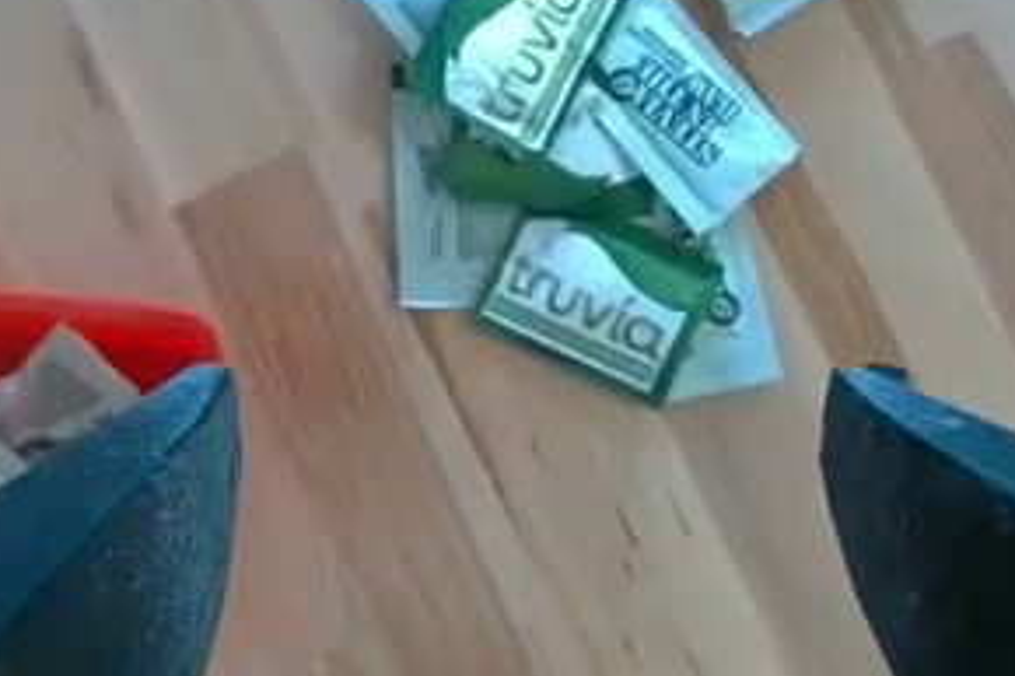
The way the green packet marked truvia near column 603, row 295 must go, vertically in the frame, to land at the pale packet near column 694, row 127 is up.
Centring the pale packet horizontally in the photo means moving it to the left.
